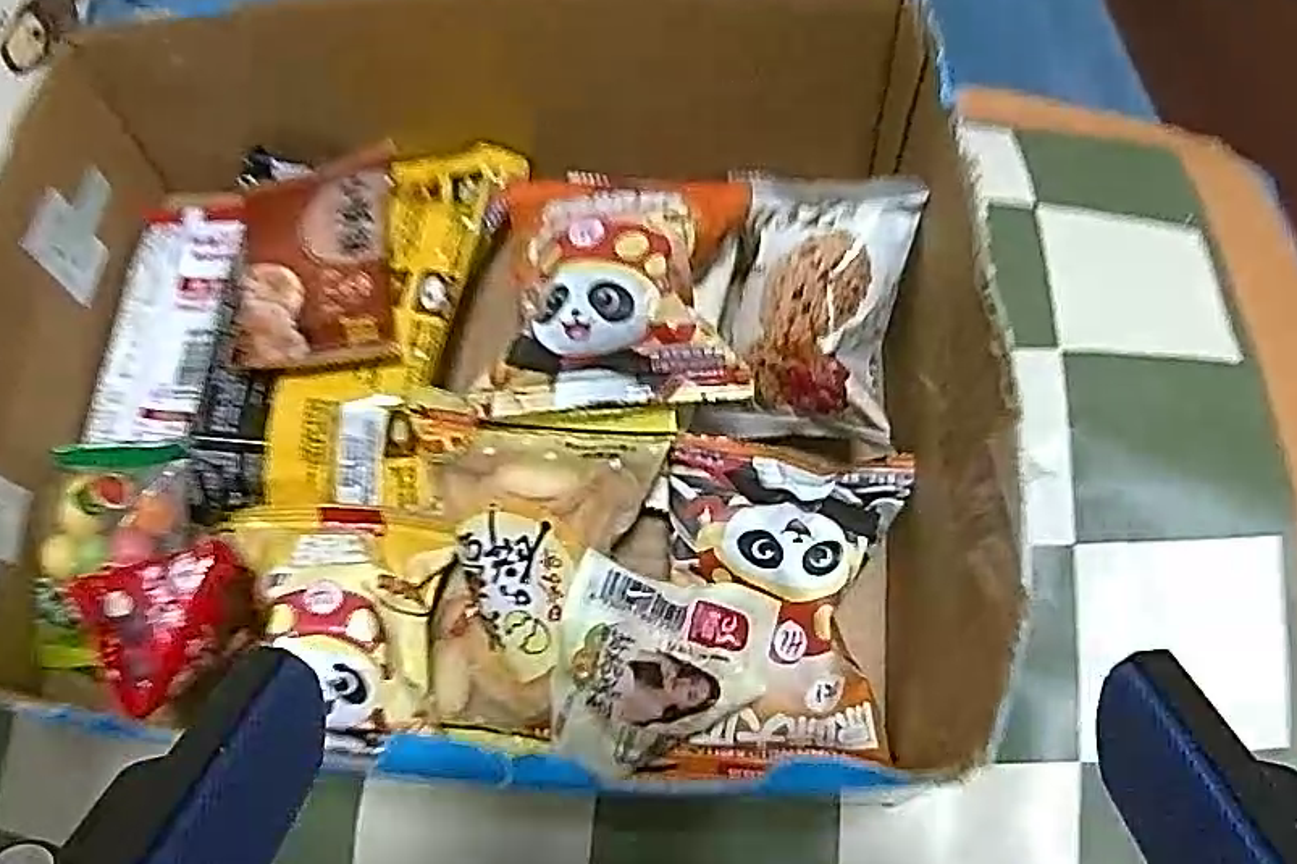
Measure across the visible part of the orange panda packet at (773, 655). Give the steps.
Real span ≈ 10.2 cm
Edge pixels: (763, 771), (792, 453)
Apparent span = √((792 - 763)² + (771 - 453)²) = 319 px
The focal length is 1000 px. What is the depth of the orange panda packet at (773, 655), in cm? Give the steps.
Distance from the camera = focal length × real span / apparent span = 1000 × 10.2 / 319 = 32.0 cm
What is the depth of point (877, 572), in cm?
33.3
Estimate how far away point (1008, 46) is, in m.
0.881
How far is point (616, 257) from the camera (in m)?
0.306
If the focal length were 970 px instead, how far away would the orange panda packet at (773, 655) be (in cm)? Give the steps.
Distance from the camera = focal length × real span / apparent span = 970 × 10.2 / 319 = 31.0 cm
